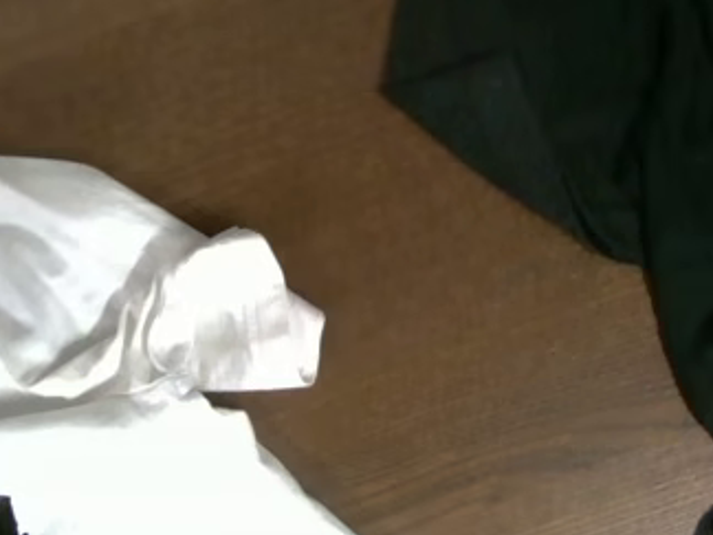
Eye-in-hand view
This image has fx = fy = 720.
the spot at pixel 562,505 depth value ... 12.3 inches.
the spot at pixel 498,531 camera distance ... 12.3 inches.
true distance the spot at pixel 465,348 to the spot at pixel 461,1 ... 6.6 inches.
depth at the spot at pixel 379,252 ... 13.1 inches.
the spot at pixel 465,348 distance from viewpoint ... 12.8 inches.
